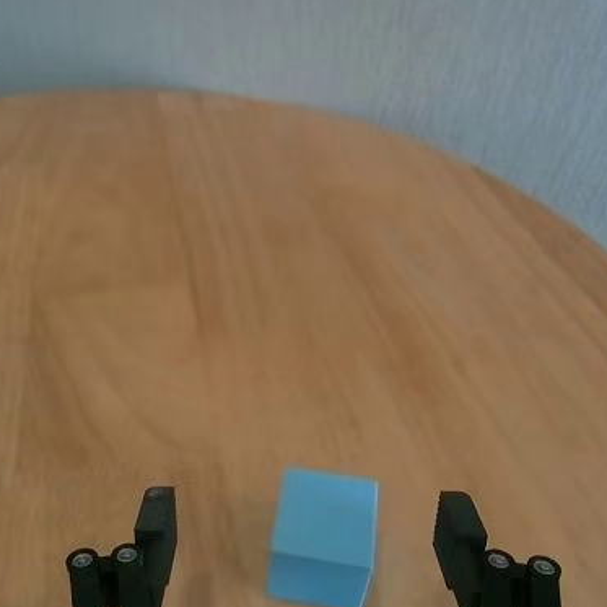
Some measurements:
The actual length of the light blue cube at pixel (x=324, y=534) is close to forty-one millimetres.
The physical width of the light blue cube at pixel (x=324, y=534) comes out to twenty-nine millimetres.
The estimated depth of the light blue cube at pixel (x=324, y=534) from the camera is one hundred eighty-seven millimetres.
